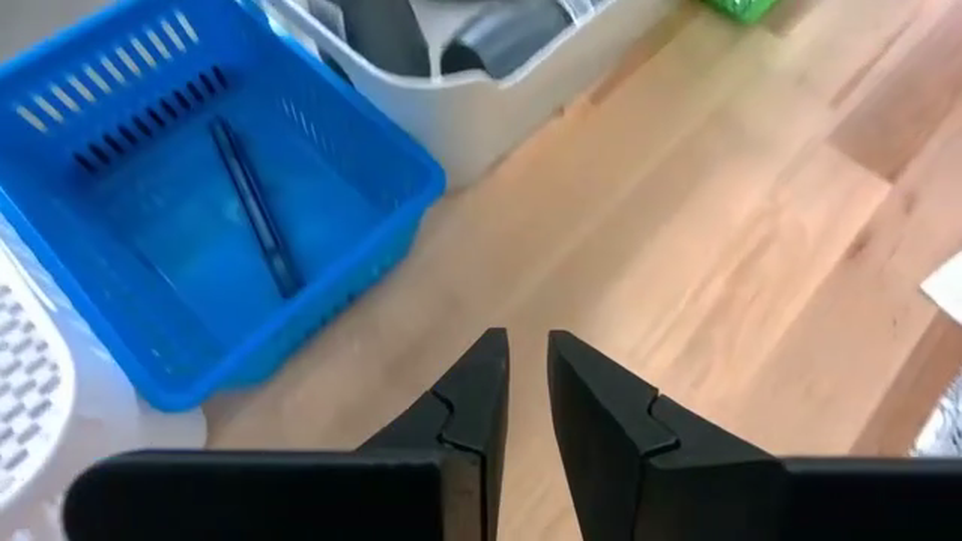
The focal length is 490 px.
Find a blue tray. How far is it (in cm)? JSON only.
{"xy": [122, 208], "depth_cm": 21.3}
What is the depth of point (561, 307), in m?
0.21
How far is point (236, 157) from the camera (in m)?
0.22
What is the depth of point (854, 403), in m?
0.20
